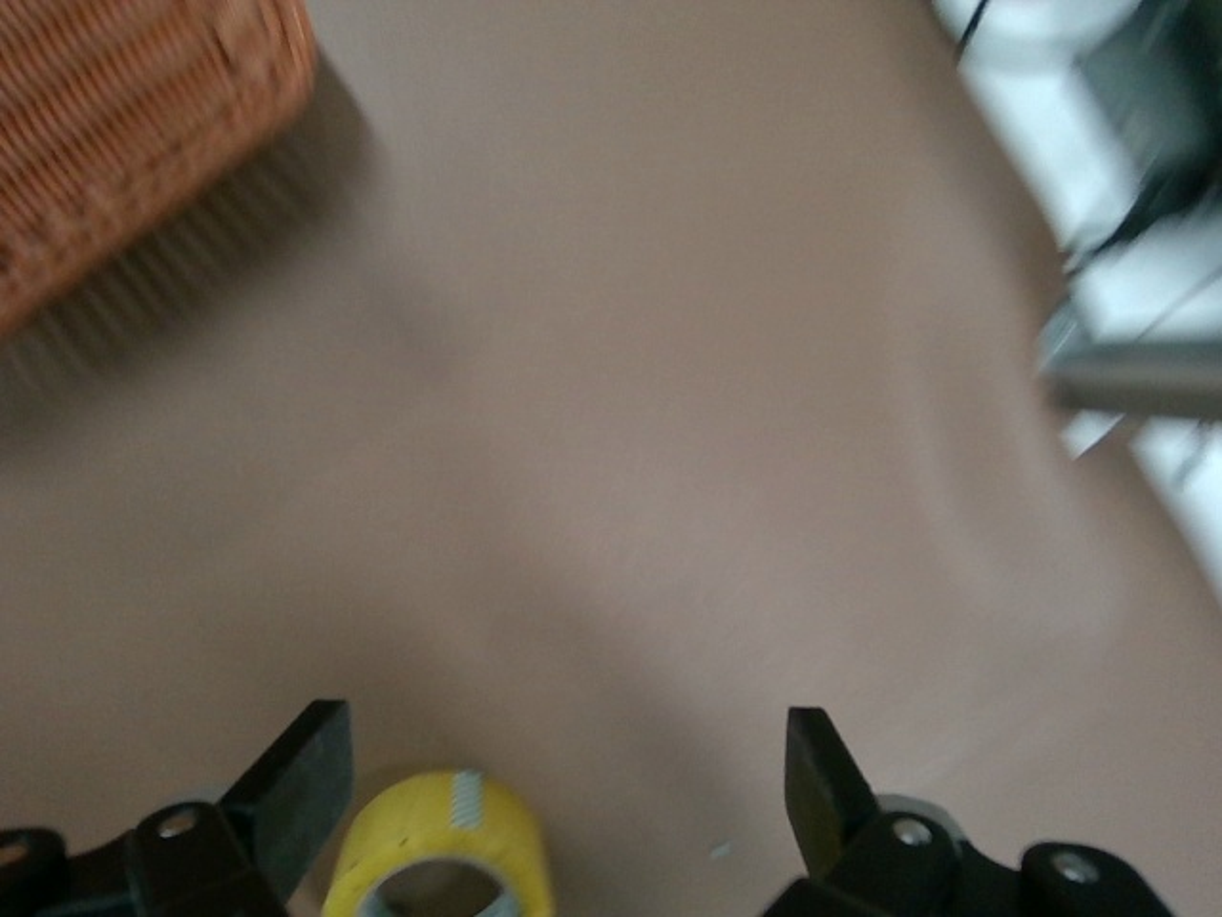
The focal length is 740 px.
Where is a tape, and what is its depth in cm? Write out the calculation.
Position in the image: (447, 845)
Endpoints: (344, 843), (541, 843)
Size in pixels = 541 − 344 = 197 px
Physical size ≈ 9.7 cm
Depth = focal length × physical size ÷ size in pixels = 740 × 9.7 ÷ 197 = 36.4 cm
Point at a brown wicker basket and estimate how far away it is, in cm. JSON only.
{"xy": [134, 100], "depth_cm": 31.8}
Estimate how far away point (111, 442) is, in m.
0.342
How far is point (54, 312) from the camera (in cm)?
32.8
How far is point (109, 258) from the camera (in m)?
0.329
